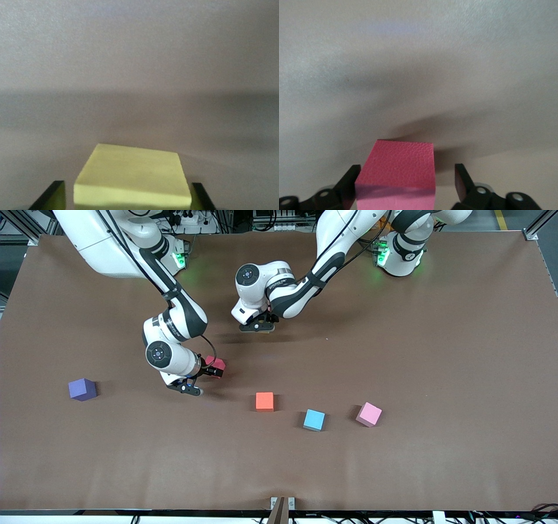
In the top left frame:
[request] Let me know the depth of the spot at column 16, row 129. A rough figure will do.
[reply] 17 centimeters
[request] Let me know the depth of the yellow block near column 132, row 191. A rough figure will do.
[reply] 11 centimeters
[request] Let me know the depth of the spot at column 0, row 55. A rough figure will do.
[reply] 16 centimeters
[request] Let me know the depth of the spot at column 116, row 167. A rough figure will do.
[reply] 13 centimeters
